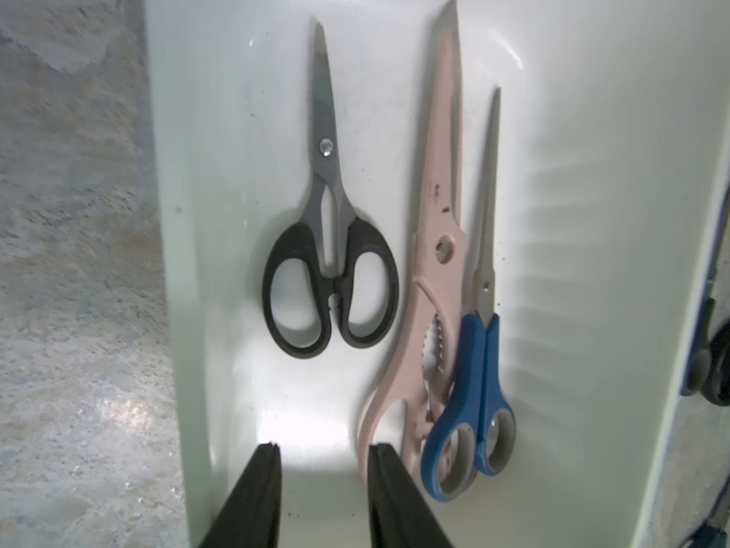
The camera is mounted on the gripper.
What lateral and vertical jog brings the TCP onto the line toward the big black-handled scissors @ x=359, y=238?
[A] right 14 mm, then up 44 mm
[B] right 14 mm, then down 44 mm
A
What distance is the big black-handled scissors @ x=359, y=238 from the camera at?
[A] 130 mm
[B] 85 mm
A
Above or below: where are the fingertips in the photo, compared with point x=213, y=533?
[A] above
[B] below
A
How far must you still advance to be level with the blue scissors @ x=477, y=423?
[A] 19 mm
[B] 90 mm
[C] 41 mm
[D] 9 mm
C
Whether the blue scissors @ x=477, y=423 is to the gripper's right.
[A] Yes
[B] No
A
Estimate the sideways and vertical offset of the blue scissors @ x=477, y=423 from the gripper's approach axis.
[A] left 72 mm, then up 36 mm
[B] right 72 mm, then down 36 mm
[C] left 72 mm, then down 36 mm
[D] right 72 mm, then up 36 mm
B
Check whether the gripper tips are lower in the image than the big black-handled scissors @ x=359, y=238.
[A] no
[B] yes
B
